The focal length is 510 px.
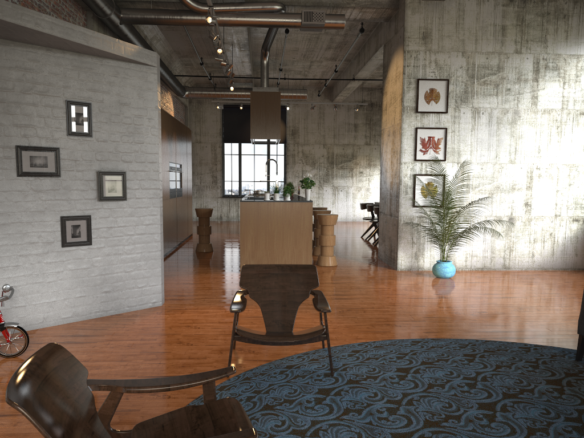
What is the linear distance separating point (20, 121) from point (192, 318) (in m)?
2.75

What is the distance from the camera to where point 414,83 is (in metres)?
8.79

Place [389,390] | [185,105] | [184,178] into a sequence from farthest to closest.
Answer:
[185,105] → [184,178] → [389,390]

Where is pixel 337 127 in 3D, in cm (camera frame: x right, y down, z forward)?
(178, -423, 1985)

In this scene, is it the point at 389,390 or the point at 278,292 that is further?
the point at 278,292

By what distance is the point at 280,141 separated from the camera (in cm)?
1966

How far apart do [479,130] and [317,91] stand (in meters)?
11.6

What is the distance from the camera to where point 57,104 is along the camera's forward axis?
5.35 m

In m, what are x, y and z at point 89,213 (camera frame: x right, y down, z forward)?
(-2.28, -0.24, 5.69)

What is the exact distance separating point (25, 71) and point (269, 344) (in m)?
3.72

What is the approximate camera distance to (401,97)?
8.83m

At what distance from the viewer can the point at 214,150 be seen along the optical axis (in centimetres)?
1967

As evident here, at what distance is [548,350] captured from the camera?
4.83m

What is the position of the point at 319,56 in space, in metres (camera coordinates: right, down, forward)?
(0.80, -5.28, 14.90)

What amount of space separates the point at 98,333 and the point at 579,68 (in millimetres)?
8922

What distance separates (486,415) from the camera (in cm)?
347

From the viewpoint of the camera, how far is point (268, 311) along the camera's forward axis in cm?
463

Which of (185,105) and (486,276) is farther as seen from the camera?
(185,105)

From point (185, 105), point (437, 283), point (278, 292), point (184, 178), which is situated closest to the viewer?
point (278, 292)

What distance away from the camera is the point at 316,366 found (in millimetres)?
4359

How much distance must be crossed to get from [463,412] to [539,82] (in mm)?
7382

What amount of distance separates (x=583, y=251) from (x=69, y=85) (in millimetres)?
8868

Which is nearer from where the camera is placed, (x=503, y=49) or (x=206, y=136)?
(x=503, y=49)
